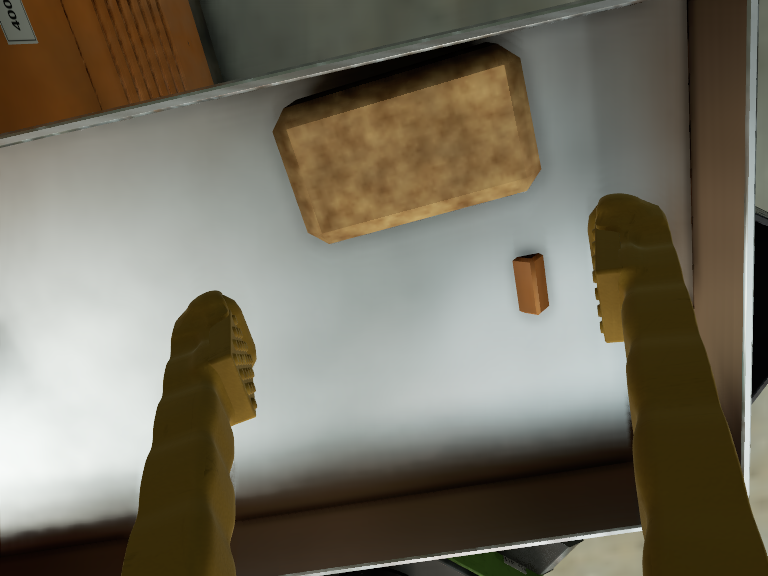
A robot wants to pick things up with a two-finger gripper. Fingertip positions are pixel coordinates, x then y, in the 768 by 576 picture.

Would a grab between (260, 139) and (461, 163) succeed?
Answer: No

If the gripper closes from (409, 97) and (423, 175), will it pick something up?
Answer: No

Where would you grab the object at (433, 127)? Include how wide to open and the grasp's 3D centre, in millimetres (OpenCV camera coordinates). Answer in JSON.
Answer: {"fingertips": [[380, 42], [430, 227]], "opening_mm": 79, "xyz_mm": [10, -62, 257]}

